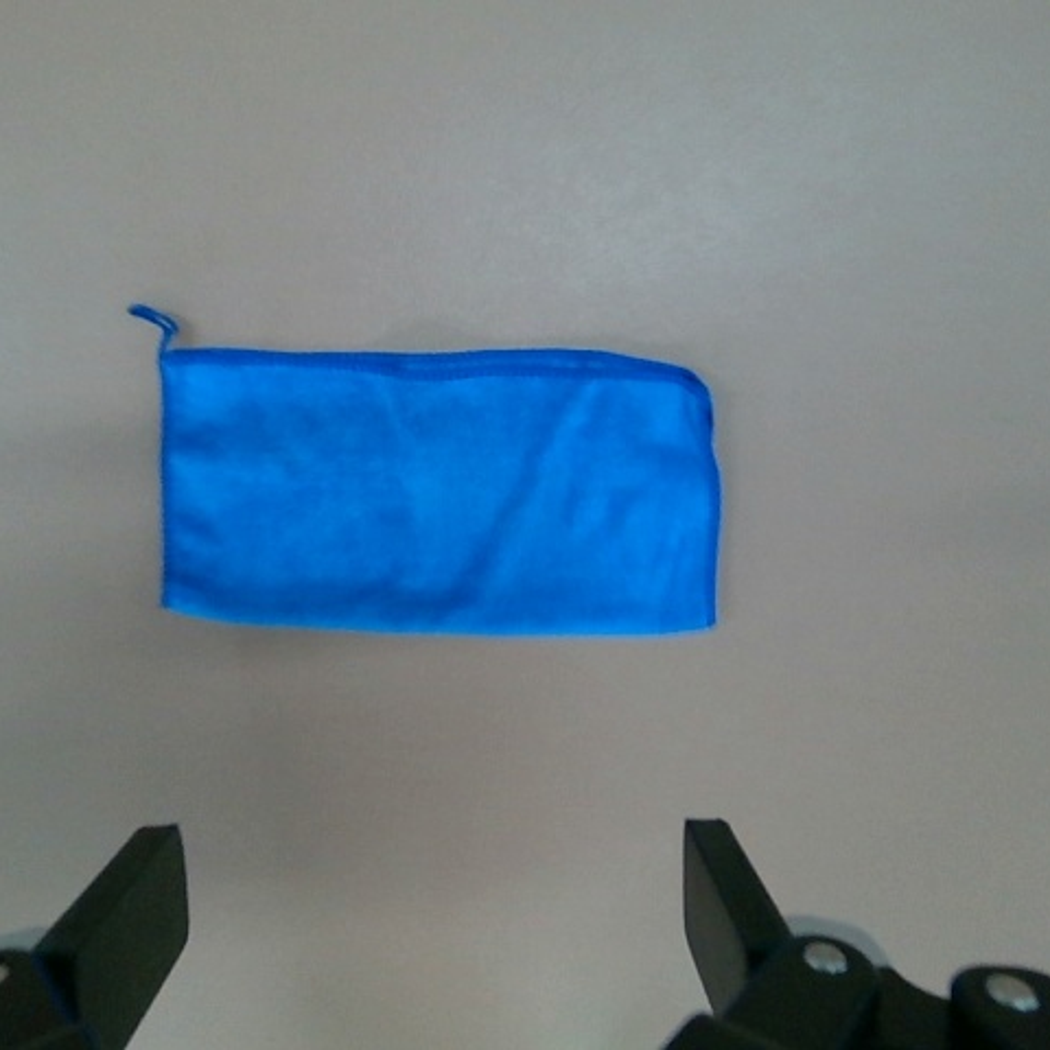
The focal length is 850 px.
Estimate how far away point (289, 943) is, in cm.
51.8
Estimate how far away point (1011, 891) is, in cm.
49.7
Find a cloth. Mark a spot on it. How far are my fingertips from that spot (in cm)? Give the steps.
Where the fingertips would meet: at (435, 836), depth: about 16.4 cm
Cloth: at (477, 491), depth: about 44.4 cm
Forward = object depth - fingertip depth = 44.4 - 16.4 = 28.0 cm
Right of the fingertips: about 0.4 cm
Down from the fingertips: about -7.9 cm
Total distance = sqrt(forward^2 + right^2 + down^2) = sqrt(28.0^2 + 0.4^2 + (-7.9)^2) = 29.1 cm
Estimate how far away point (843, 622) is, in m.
0.46
